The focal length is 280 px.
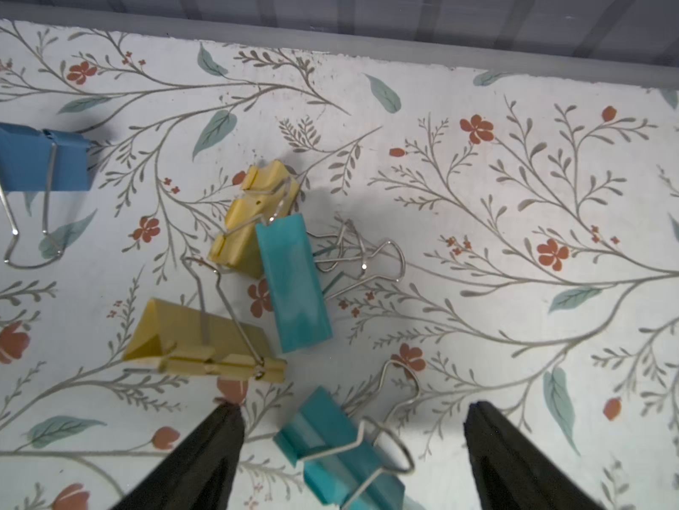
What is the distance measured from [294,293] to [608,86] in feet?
0.712

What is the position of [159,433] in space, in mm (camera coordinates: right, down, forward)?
(-77, 71, 125)

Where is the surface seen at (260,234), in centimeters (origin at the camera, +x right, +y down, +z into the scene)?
(-3.2, -0.8, 11.9)

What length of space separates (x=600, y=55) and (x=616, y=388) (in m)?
0.211

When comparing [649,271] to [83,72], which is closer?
[649,271]

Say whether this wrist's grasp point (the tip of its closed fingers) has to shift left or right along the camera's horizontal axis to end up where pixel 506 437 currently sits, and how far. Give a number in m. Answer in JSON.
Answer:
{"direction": "right", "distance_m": 0.040}

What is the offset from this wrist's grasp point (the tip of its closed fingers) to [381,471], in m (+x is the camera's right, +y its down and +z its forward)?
(0.013, 0.031, 0.019)

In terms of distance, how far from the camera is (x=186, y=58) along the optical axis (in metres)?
0.177

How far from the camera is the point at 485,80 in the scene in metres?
0.168

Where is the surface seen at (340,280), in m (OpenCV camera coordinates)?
(0.001, 0.012, 0.140)

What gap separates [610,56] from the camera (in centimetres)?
19.5

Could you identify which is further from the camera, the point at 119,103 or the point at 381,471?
the point at 119,103

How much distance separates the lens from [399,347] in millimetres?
131

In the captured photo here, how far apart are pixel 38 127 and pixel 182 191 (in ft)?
0.310

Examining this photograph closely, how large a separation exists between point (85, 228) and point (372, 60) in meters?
0.181

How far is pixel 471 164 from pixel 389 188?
47 mm

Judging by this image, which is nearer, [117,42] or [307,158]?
[307,158]

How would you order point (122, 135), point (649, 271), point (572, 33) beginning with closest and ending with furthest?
point (649, 271) → point (122, 135) → point (572, 33)

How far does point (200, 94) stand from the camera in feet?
0.559

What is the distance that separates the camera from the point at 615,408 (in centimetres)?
12.2

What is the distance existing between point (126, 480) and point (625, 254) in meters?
0.250

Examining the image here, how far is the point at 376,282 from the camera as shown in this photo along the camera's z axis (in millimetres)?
139

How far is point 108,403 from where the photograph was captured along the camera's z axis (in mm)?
129

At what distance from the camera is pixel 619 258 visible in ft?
0.457

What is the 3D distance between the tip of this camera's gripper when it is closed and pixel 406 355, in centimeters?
4.5

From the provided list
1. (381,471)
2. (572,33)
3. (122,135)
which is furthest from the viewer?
(572,33)

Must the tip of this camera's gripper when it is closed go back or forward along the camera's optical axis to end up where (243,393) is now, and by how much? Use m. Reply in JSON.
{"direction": "forward", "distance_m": 0.033}
